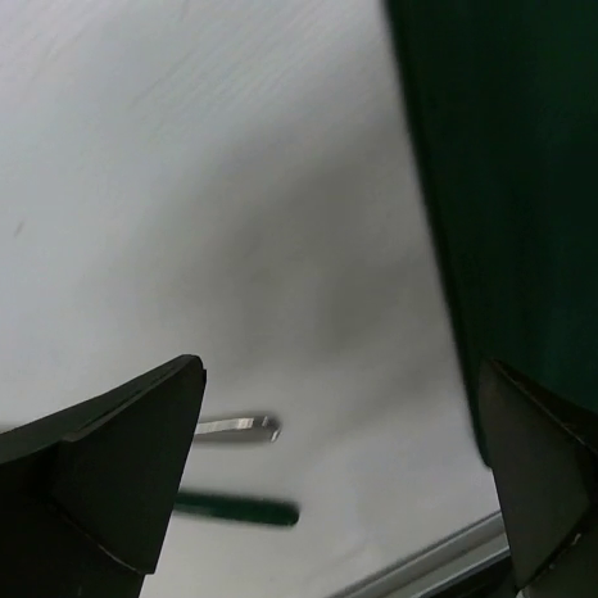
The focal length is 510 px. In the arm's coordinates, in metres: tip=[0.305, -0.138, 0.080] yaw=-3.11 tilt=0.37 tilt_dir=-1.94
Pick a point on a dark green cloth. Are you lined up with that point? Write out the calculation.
Dark green cloth: at (594, 137)
Going straight down, the gripper lands at: (319, 268)
Error right in the image ~ 0.103 m
Error up in the image ~ 0.051 m
Image right, in the arm's axes = (cos(yaw), sin(yaw)) = (cos(-3.11), sin(-3.11)) = (-1.000, -0.032)
Image up, in the arm's axes = (-sin(yaw), cos(yaw)) = (0.032, -1.000)
Move = error right * image right + error up * image up = 0.103 * (-1.000, -0.032) + 0.051 * (0.032, -1.000) = (-0.101, -0.054) m
New position = tip + move = (0.305, -0.138) + (-0.101, -0.054) = (0.204, -0.192) m
Length of the move = sqrt((-0.101)**2 + (-0.054)**2) = 0.115 m
Lined up (within 0.02 m)? 0.115 >= 0.02, so no
